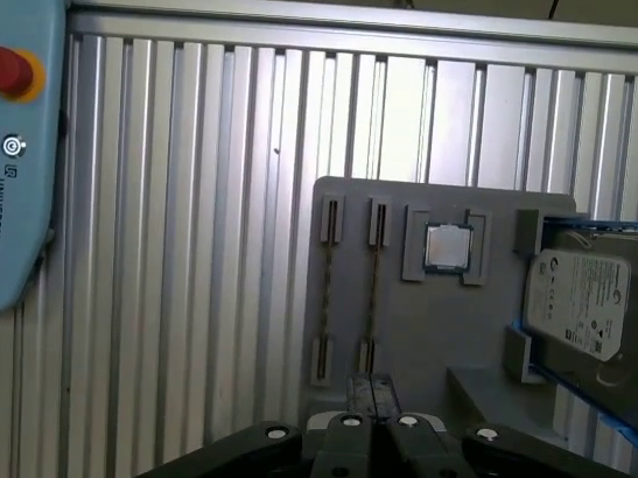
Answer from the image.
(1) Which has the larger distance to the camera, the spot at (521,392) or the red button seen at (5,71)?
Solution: The spot at (521,392) is farther.
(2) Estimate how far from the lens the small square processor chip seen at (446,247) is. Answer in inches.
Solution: Somewhere near 13.6 inches.
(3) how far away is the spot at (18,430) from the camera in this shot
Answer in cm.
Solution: About 38.5 centimetres.
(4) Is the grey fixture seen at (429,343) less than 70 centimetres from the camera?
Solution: yes
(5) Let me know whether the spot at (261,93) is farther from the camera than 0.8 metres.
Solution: no
